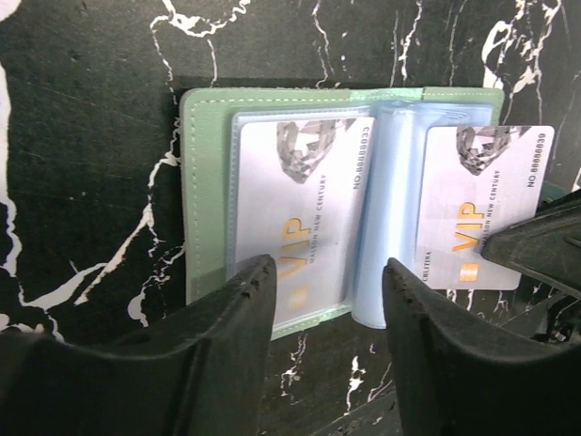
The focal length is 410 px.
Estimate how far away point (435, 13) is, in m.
0.160
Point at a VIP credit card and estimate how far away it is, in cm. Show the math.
Pixel: (485, 163)
Endpoints: (420, 200), (534, 211)
Apparent size = √((534 - 420)² + (211 - 200)²) = 115 px
Actual size ≈ 5.4 cm
Distance = focal length × actual size / apparent size = 410 × 5.4 / 115 = 19.3 cm
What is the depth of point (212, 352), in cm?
7.5
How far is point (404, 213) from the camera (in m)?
0.173
